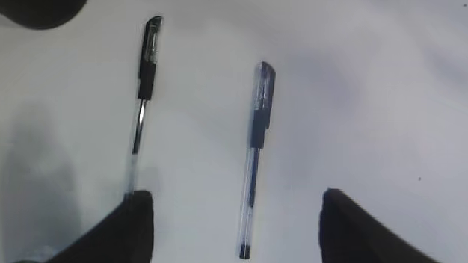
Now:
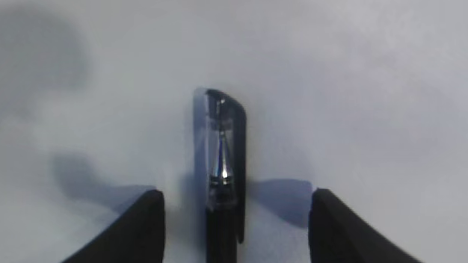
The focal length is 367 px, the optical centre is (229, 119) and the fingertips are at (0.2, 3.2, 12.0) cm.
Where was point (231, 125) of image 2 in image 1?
[268, 77]
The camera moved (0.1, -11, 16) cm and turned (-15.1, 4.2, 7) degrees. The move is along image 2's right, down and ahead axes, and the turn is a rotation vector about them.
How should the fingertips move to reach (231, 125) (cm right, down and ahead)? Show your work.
In image 1: (268, 77)
Lens distortion: small
Without the rotation = (268, 77) rotated by (15.1, -4.2, -7) degrees = (231, -29)
Shift in y = -29 - 125 = -154 px
Pixels from centre = -29 - 119 = -148 px
Depth = (focal length · move down - pixels from centre · move ahead) / shift = (367 · (-11) - (-148) · 16) / (-154) = (-4037 - (-2368)) / (-154) = -1669 / (-154) = 10.8 cm
Right of the camera = (x - centre x) · depth / focal length = (231 - 229) · 10.8 / 367 = 0.1 cm
Down from the camera = (y - centre y) · depth / focal length = (125 - 119) · 10.8 / 367 = 0.2 cm
Offset = (right, down, depth) - fingertips = (0.1, 0.2, 10.8) - (0.2, 3.2, 12.0) = (-0.1, -3.0, -1.2) cm
Would the fingertips close on that exact spot? no
